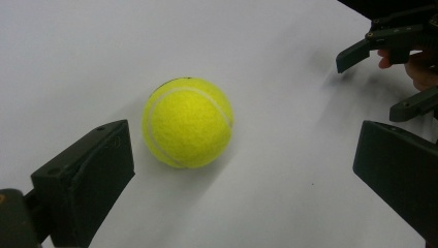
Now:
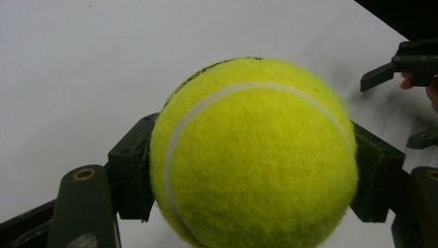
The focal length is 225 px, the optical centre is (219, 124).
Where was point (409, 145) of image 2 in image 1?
[392, 118]
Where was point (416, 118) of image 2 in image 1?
[400, 98]
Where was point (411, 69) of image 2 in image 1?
[386, 45]
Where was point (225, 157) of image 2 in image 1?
moved
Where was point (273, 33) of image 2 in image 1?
[245, 23]
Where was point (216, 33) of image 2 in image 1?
[185, 24]
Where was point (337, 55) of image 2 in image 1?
[313, 42]
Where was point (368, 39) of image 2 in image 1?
[343, 28]
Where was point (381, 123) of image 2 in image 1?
[366, 105]
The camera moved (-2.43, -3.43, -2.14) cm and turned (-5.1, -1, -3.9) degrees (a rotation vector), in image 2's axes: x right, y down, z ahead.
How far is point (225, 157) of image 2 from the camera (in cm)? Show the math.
Match in image 1: it moved, so can't triangulate
Estimated depth ≈ 4.4 cm
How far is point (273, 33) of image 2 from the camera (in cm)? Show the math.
Match in image 1: (245, 23)
Lens distortion: small
Corrected for the turn = (245, 23) rotated by (5.1, 1, 3.9) degrees = (258, 0)
Parallax in y = 0 − 33 = -33 px
Pixels from centre = 0 − 124 = -124 px
Depth = (focal length × move down − pixels from centre × move ahead) / parallax = (225 × (-3.43) − (-124) × (-2.14)) / (-33) = (-771.75 − 265.36) / (-33) = -1037.11 / (-33) = 31.4 cm
